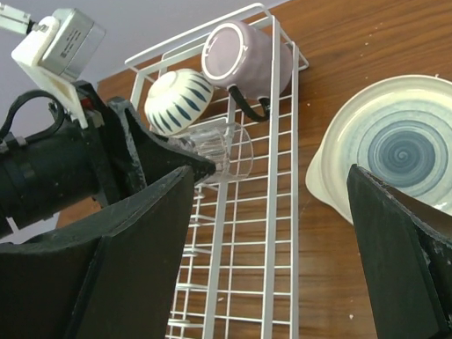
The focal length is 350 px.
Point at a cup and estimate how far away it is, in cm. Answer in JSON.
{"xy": [236, 59], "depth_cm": 39.7}
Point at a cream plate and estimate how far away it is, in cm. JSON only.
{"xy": [434, 136], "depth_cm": 36.9}
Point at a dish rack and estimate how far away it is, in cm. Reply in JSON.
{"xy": [236, 288], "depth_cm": 43.0}
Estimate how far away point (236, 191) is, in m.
0.488
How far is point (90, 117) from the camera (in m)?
0.231
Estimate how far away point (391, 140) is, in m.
0.393
